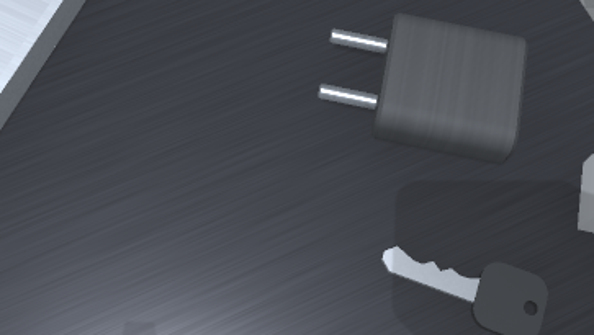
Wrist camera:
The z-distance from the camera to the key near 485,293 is 24.8cm.
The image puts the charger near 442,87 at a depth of 24.9cm.
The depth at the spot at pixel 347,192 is 25.9cm.
